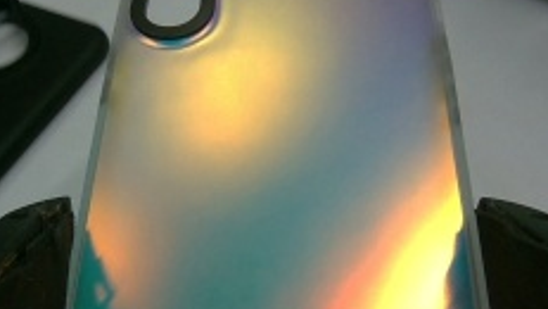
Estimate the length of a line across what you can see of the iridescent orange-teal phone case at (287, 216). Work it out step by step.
Physical span ≈ 6.4 cm
Edge pixels: (86, 216), (470, 216)
Span in pixels = 470 − 86 = 384 px
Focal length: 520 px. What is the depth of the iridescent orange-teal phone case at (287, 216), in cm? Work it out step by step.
Distance = focal length × physical span / span in pixels = 520 × 6.4 / 384 = 8.7 cm
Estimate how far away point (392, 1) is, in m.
0.10
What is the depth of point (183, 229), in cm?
8.5
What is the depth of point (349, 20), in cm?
9.9
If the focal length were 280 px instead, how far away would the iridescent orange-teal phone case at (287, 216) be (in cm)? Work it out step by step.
Distance = focal length × physical span / span in pixels = 280 × 6.4 / 384 = 4.7 cm
